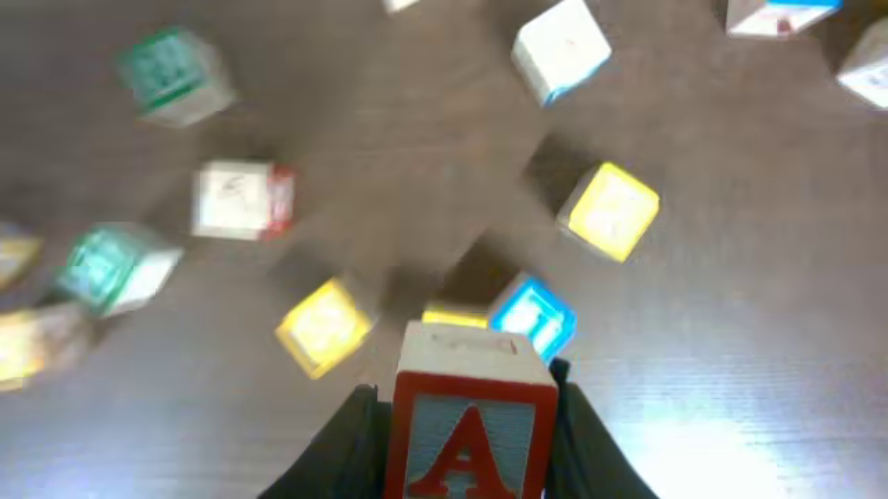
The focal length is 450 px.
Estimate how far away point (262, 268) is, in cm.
24.2
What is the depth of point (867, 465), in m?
0.234
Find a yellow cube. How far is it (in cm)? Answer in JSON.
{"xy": [608, 215], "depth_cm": 20.1}
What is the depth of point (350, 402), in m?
0.081
